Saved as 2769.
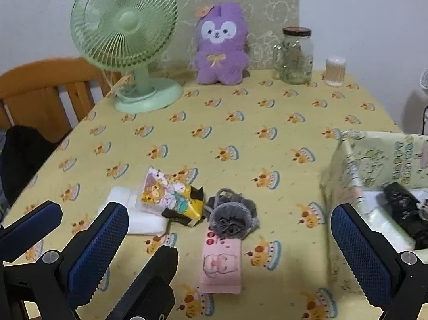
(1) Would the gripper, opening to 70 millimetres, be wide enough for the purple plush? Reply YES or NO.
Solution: NO
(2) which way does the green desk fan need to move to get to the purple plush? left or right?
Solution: right
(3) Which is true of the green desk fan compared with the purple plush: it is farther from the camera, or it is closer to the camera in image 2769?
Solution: closer
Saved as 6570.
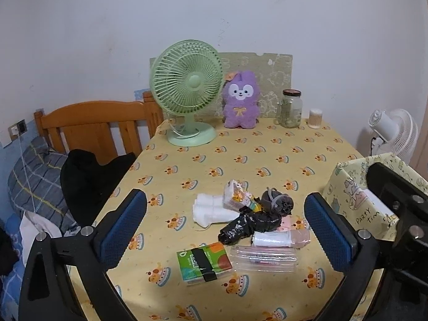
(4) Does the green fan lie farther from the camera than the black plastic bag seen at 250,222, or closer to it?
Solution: farther
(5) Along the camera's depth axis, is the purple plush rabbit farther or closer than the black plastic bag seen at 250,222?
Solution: farther
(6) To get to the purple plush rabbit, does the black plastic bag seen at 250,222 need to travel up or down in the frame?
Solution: up
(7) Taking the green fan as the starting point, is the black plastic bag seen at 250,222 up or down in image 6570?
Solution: down
